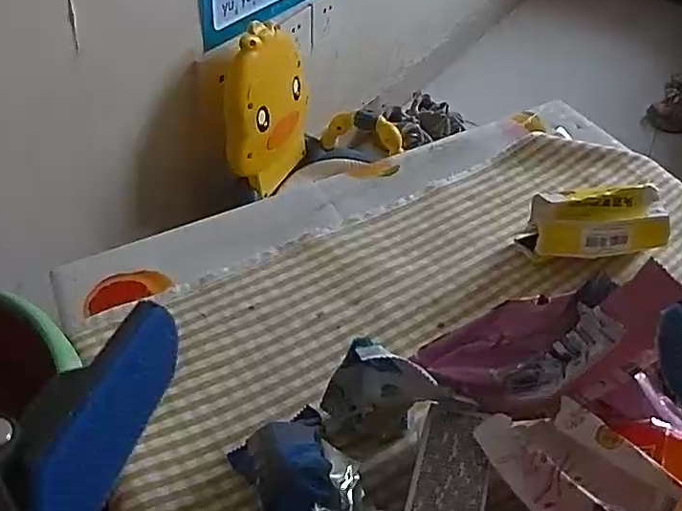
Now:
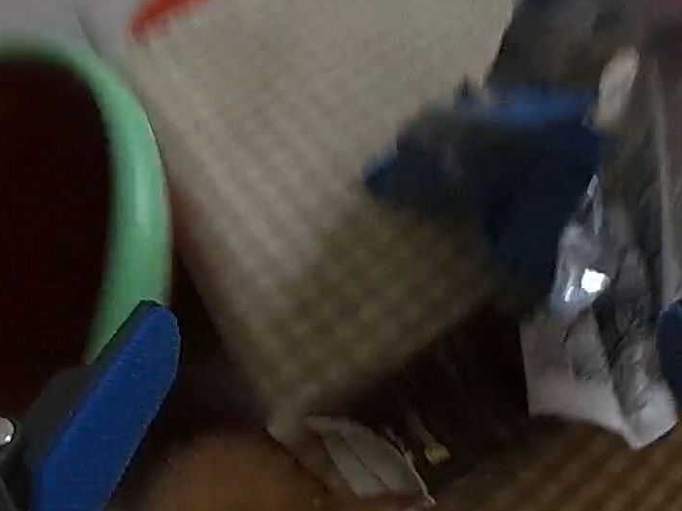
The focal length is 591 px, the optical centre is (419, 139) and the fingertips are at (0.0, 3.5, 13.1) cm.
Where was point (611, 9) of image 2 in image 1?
[393, 384]
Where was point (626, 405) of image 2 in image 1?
out of view
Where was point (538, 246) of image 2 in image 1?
out of view
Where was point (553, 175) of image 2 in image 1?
[297, 498]
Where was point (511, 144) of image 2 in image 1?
[280, 473]
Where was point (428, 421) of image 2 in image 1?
out of view
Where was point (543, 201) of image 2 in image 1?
out of view
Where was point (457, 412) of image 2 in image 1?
out of view
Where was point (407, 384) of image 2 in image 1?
out of view
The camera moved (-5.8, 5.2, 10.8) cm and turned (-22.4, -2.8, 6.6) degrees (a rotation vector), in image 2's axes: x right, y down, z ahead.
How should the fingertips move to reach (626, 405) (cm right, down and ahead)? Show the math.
Match in image 1: out of view, so can't triangulate
Depth ≈ 14.7 cm
Right of the camera ≈ 5.8 cm
Down from the camera ≈ 7.5 cm
Offset = (right, down, depth) - fingertips = (5.8, 7.5, 14.7) - (0.0, 3.5, 13.1) = (5.8, 4.0, 1.6) cm
Between the fingers? no
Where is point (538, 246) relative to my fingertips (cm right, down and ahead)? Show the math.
Match in image 1: out of view, so can't triangulate
Depth ≈ 13.7 cm
Right of the camera = (x - centre x) * depth / focal length = (538 - 419) * 13.7 / 591 = 2.8 cm
Down from the camera = (y - centre y) * depth / focal length = (246 - 139) * 13.7 / 591 = 2.5 cm
Offset = (right, down, depth) - fingertips = (2.8, 2.5, 13.7) - (0.0, 3.5, 13.1) = (2.8, -1.0, 0.6) cm
Between the fingers? maybe
